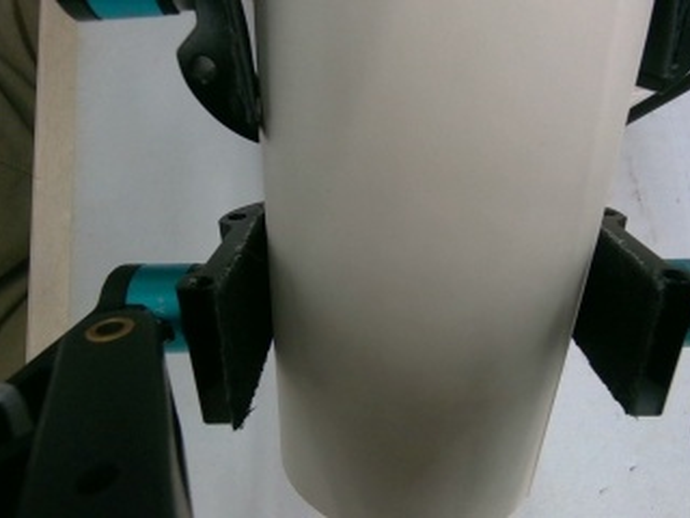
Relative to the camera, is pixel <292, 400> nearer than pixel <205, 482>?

yes

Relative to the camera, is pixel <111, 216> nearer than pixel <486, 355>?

no

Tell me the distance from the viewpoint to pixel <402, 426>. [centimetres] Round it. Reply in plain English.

Relative to the camera, pixel <402, 426> sits at a depth of 7 cm.

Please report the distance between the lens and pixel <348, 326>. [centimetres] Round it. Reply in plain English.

The depth of pixel <348, 326> is 7 cm.

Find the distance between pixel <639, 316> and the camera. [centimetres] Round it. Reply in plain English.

Looking through the camera, pixel <639, 316> is about 7 cm away.

